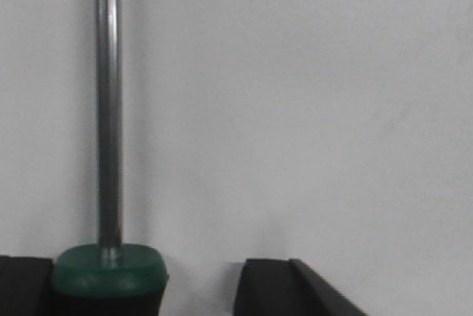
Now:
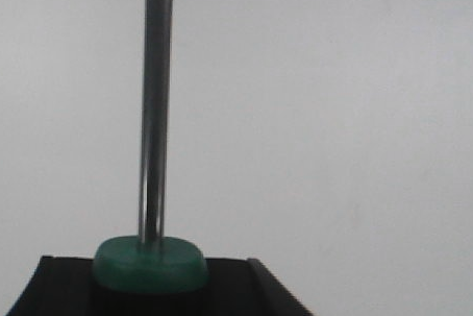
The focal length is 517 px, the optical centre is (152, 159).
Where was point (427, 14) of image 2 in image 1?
out of view
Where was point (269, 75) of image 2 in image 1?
out of view
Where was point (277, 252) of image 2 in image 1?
[263, 159]
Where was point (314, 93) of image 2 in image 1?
out of view
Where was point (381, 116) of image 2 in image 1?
out of view
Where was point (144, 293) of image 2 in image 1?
moved
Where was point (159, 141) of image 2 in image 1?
moved
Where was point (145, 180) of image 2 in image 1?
moved
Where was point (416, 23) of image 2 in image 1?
out of view
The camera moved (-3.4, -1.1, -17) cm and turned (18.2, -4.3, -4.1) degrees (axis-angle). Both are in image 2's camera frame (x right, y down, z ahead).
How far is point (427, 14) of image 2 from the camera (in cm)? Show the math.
Match in image 1: out of view, so can't triangulate
Estimated depth ≈ 29.9 cm
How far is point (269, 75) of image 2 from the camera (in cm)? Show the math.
Match in image 1: out of view, so can't triangulate
Estimated depth ≈ 30.1 cm
